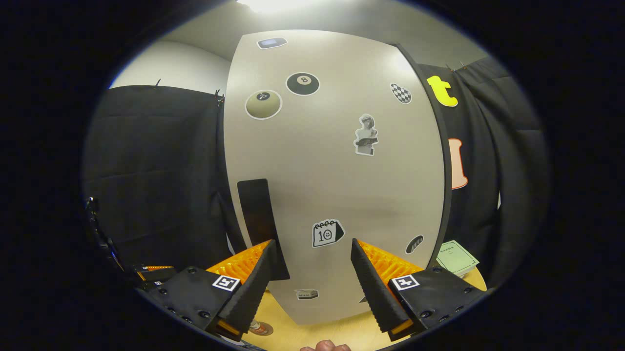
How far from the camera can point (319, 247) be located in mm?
181

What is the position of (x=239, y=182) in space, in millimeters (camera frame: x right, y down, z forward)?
(-80, 3, 158)

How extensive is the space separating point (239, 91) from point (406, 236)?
0.352m

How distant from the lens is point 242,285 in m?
0.065

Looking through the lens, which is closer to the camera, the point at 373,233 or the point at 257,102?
the point at 257,102

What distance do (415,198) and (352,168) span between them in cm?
13.0

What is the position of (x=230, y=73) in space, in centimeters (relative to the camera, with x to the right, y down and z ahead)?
(-11.5, -16.7, 14.5)

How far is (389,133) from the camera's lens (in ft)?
0.647

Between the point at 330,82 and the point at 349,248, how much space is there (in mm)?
262

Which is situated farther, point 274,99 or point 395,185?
point 395,185

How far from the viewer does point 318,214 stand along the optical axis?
179mm

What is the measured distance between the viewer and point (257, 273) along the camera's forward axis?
86mm

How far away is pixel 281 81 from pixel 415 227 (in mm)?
332

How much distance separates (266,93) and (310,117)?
0.066m

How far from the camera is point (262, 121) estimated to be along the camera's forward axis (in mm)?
161

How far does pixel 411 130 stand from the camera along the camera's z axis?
0.680 ft

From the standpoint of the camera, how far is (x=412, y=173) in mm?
209

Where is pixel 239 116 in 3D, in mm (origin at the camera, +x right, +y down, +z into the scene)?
(-86, -84, 155)

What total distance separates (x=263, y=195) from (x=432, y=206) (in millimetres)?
286

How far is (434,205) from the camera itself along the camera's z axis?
22.8 cm
